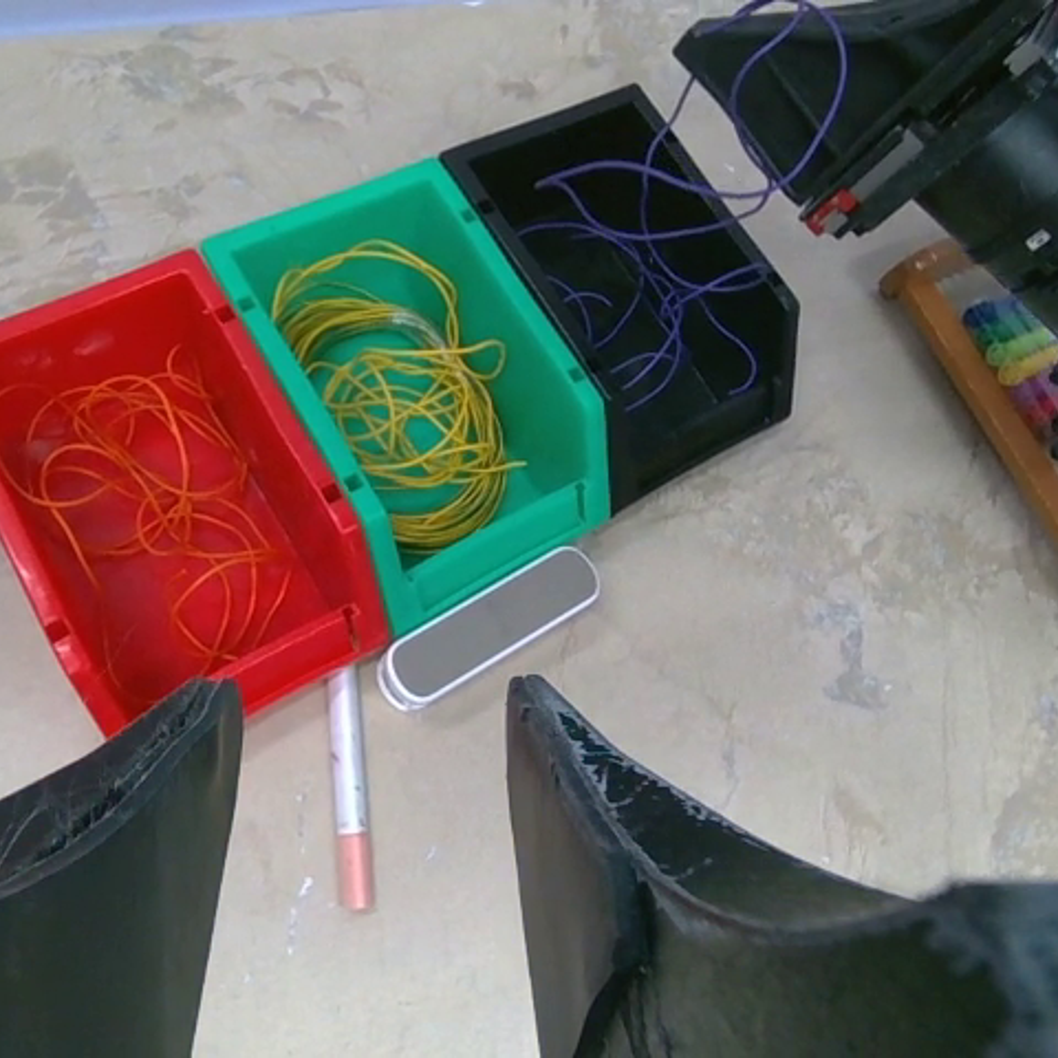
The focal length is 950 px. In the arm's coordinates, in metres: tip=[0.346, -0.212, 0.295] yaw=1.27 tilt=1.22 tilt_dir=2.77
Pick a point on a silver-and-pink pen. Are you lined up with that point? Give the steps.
Silver-and-pink pen: at (344, 684)
Spot straight below the gripper: (270, 836)
Gap right in the image: about 0.029 m
Gap up in the image: about 0.063 m
Image right, in the arm's axes = (cos(yaw), sin(yaw)) = (cos(1.27), sin(1.27)) = (0.296, 0.955)
Image up, in the arm's axes = (-sin(yaw), cos(yaw)) = (-0.955, 0.296)
Move = gap right * image right + gap up * image up = 0.029 * (0.296, 0.955) + 0.063 * (-0.955, 0.296) = (-0.052, 0.046) m
Target = tip + move = (0.346, -0.212) + (-0.052, 0.046) = (0.294, -0.166) m
Distance to move = sqrt((-0.052)^2 + 0.046^2) = 0.069 m
Lined up (within 0.02 m)? 0.069 >= 0.02, so no
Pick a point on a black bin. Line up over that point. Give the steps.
Black bin: at (682, 413)
Spot straight below the gripper: (270, 836)
Gap right in the image: about 0.197 m
Gap up in the image: about 0.210 m
Image right, in the arm's axes = (cos(yaw), sin(yaw)) = (cos(1.27), sin(1.27)) = (0.296, 0.955)
Image up, in the arm's axes = (-sin(yaw), cos(yaw)) = (-0.955, 0.296)
Move = gap right * image right + gap up * image up = 0.197 * (0.296, 0.955) + 0.210 * (-0.955, 0.296) = (-0.142, 0.250) m
Target = tip + move = (0.346, -0.212) + (-0.142, 0.250) = (0.204, 0.038) m
Distance to move = sqrt((-0.142)^2 + 0.250^2) = 0.288 m
Lined up before moving (within 0.02 m)? 0.288 >= 0.02, so no
